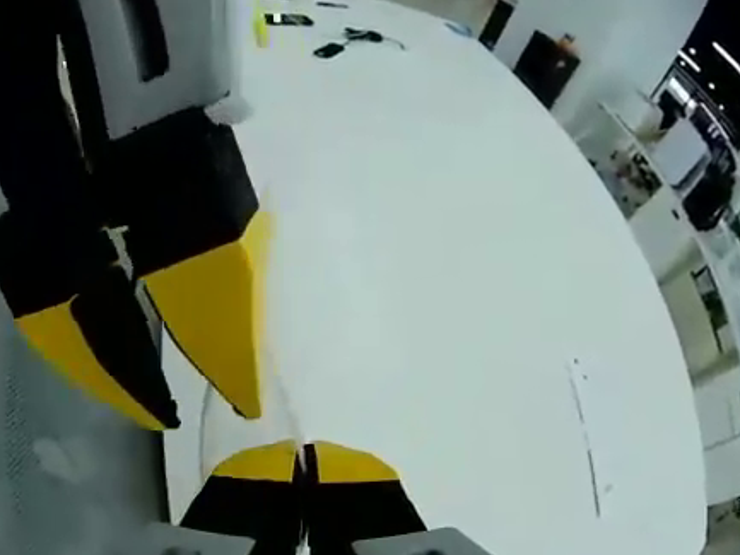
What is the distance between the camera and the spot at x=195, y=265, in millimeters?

approx. 59 mm

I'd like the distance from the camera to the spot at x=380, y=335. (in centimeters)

approx. 42.8 cm

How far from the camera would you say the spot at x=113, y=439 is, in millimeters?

approx. 244 mm

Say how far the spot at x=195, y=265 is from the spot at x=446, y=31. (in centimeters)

approx. 169.5 cm

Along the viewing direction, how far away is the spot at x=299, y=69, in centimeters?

approx. 69.9 cm

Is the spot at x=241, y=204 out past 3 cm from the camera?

yes

